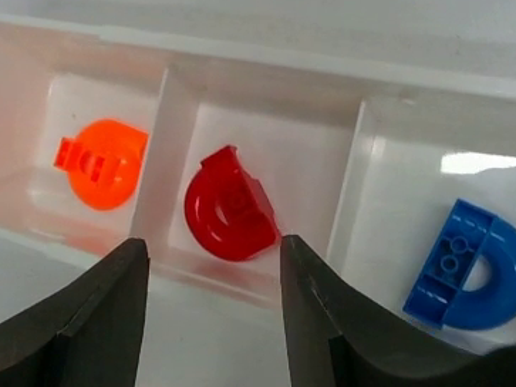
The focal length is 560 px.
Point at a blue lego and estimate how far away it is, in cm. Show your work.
Location: (475, 232)
Edge pixels: (454, 327), (506, 222)
Size in pixels = sqrt((506 - 454)^2 + (327 - 222)^2) = 117 px
True size: about 4.5 cm
Depth = focal length * true size / size in pixels = 560 * 4.5 / 117 = 21.5 cm
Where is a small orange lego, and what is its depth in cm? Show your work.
Location: (103, 161)
Edge pixels: (86, 202), (113, 120)
Size in pixels = sqrt((113 - 86)^2 + (202 - 120)^2) = 86 px
True size: about 4.5 cm
Depth = focal length * true size / size in pixels = 560 * 4.5 / 86 = 29.3 cm
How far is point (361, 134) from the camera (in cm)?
21.8
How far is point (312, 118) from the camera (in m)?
0.257
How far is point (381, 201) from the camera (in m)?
0.243
